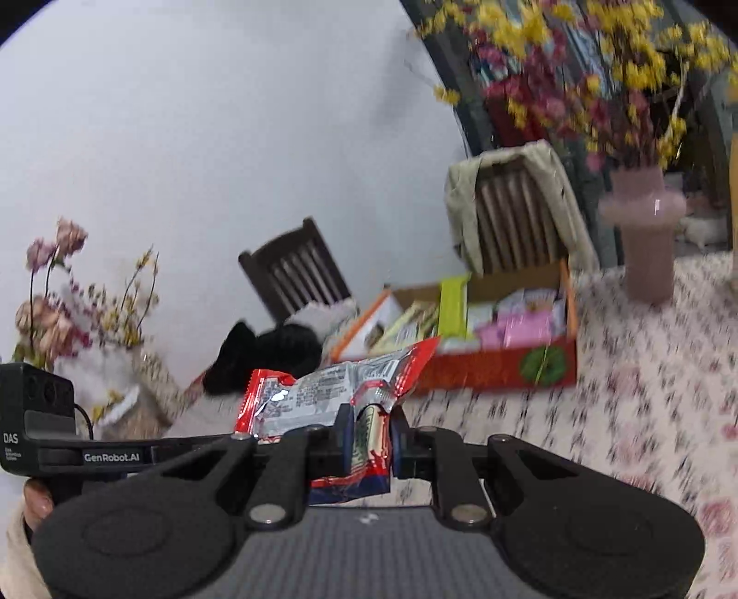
distance camera point column 443, row 212
Answer in centimeters. No need to be exact. Spell it out.
Answer: one hundred seventy-six centimetres
If I drew a straight line from point column 241, row 452 to point column 192, row 120, how long would it be? Answer in centimeters. No need to be exact. Spell it out.
Answer: one hundred eighteen centimetres
the camera and point column 426, row 49 less than 70 centimetres apart? Answer yes or no.
Answer: no
